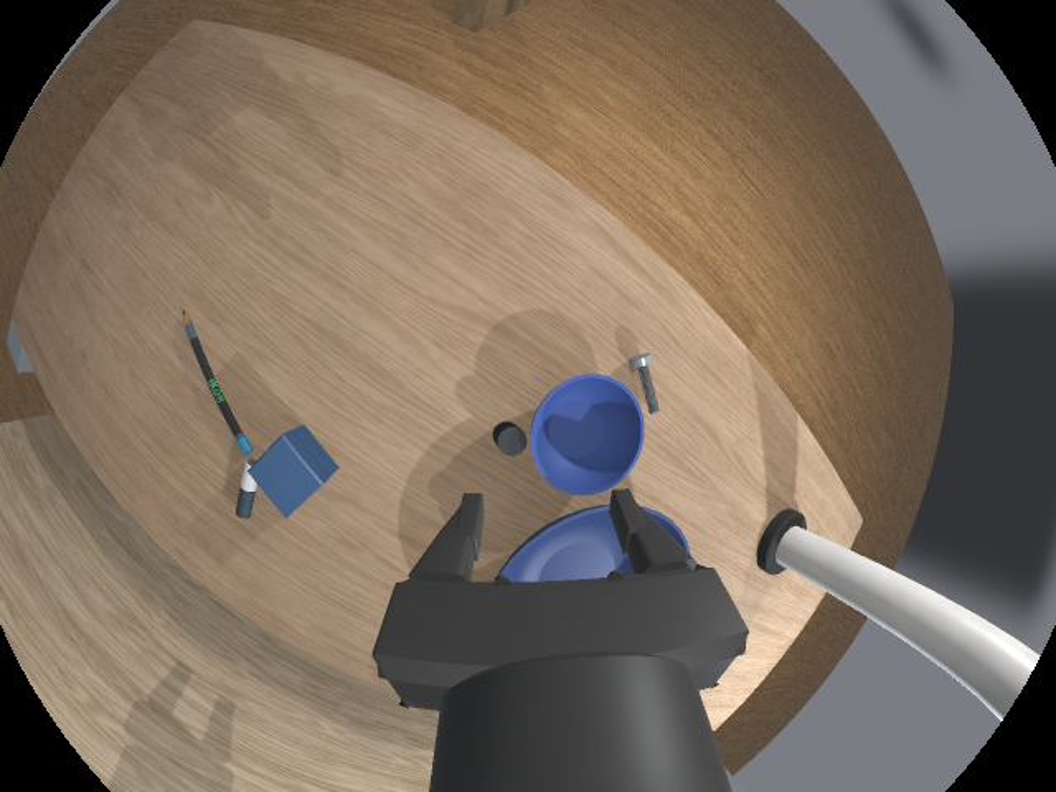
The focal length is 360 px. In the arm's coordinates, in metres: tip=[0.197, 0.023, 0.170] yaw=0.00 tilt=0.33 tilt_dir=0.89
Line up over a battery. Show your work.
Battery: at (246, 492)
Where the gripper would land: (507, 452)
Gap right in the picture ≈ -0.211 m
Gap up in the picture ≈ -0.032 m
Picture right, in the arm's axes = (cos(yaw), sin(yaw)) = (cos(0.00), sin(0.00)) = (1.000, 0.000)
Picture up, in the arm's axes = (-sin(yaw), cos(yaw)) = (0.000, 1.000)
Move = gap right × picture right + gap up × picture up = -0.211 × (1.000, 0.000) + (-0.032) × (0.000, 1.000) = (-0.211, -0.032) m
Goal = tip + move = (0.197, 0.023) + (-0.211, -0.032) = (-0.014, -0.009) m
Length of the move = √((-0.211)² + (-0.032)²) = 0.213 m
Lined up already (within 0.02 m)? 0.213 ≥ 0.02, so no
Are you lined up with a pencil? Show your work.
Pencil: at (215, 386)
Where the gripper would land: (507, 452)
Gap right in the picture ≈ -0.235 m
Gap up in the picture ≈ 0.051 m
Picture right, in the arm's axes = (cos(yaw), sin(yaw)) = (cos(0.00), sin(0.00)) = (1.000, 0.000)
Picture up, in the arm's axes = (-sin(yaw), cos(yaw)) = (0.000, 1.000)
Move = gap right × picture right + gap up × picture up = -0.235 × (1.000, 0.000) + 0.051 × (0.000, 1.000) = (-0.235, 0.051) m
Goal = tip + move = (0.197, 0.023) + (-0.235, 0.051) = (-0.038, 0.074) m
Length of the move = √((-0.235)² + 0.051²) = 0.240 m
Lined up (within 0.02 m)? 0.240 ≥ 0.02, so no
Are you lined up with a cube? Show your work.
Cube: at (292, 469)
Where the gripper would land: (507, 452)
Gap right in the picture ≈ -0.148 m
Gap up in the picture ≈ -0.004 m
Picture right, in the arm's axes = (cos(yaw), sin(yaw)) = (cos(0.00), sin(0.00)) = (1.000, 0.000)
Picture up, in the arm's axes = (-sin(yaw), cos(yaw)) = (0.000, 1.000)
Move = gap right × picture right + gap up × picture up = -0.148 × (1.000, 0.000) + (-0.004) × (0.000, 1.000) = (-0.148, -0.004) m
Goal = tip + move = (0.197, 0.023) + (-0.148, -0.004) = (0.049, 0.019) m
Length of the move = √((-0.148)² + (-0.004)²) = 0.148 m
Lined up (within 0.02 m)? 0.148 ≥ 0.02, so no
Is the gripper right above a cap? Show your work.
Cap: at (509, 438)
Where the gripper would land: (507, 452)
Gap right in the picture ≈ 0.001 m
Gap up in the picture ≈ 0.010 m
Picture right, in the arm's axes = (cos(yaw), sin(yaw)) = (cos(0.00), sin(0.00)) = (1.000, 0.000)
Picture up, in the arm's axes = (-sin(yaw), cos(yaw)) = (0.000, 1.000)
Move = gap right × picture right + gap up × picture up = 0.001 × (1.000, 0.000) + 0.010 × (0.000, 1.000) = (0.001, 0.010) m
Goal = tip + move = (0.197, 0.023) + (0.001, 0.010) = (0.198, 0.033) m
Length of the move = √(0.001² + 0.010²) = 0.010 m
Lined up (within 0.02 m)? 0.010 < 0.02, so yes
